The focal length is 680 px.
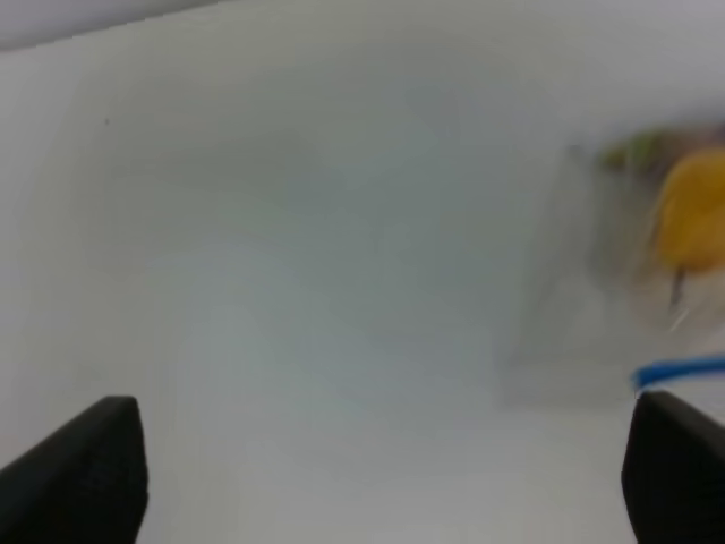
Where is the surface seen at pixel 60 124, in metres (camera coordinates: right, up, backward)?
(-0.247, 0.122, -0.556)

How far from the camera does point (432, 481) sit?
392mm

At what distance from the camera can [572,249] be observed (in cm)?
44.5

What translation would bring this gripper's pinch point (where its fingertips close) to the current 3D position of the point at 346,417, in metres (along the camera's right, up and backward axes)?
(-0.017, -0.055, -0.292)

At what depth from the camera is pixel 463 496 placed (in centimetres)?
38.6

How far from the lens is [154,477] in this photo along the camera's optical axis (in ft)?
1.36

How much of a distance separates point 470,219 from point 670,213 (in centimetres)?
12.3

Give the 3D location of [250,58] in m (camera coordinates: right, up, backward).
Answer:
(-0.096, 0.177, -0.562)

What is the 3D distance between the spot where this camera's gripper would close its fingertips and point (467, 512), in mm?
281

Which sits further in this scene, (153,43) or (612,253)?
(153,43)

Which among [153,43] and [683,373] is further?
[153,43]

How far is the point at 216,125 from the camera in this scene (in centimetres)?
53.4

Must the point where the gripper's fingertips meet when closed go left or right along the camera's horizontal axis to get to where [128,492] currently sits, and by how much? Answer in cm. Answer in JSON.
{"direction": "left", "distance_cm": 4.4}

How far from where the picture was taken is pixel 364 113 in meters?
0.52

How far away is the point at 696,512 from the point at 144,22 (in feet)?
2.01

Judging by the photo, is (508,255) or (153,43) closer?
(508,255)

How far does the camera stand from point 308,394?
1.396ft

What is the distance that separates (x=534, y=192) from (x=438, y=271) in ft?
0.28

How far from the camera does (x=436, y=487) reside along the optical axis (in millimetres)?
390

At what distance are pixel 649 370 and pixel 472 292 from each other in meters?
0.11

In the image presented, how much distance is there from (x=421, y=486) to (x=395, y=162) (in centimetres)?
22.5

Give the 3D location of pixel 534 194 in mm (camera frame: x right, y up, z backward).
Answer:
(112, 55, -466)

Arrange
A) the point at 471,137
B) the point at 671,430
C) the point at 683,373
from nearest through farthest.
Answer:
the point at 671,430
the point at 683,373
the point at 471,137

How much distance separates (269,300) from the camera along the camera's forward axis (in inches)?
18.00

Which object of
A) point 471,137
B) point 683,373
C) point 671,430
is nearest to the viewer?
point 671,430

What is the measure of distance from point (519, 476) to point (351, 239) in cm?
18.7

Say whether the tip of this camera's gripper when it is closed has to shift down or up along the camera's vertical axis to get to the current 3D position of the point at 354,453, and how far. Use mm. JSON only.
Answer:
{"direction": "down", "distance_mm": 74}
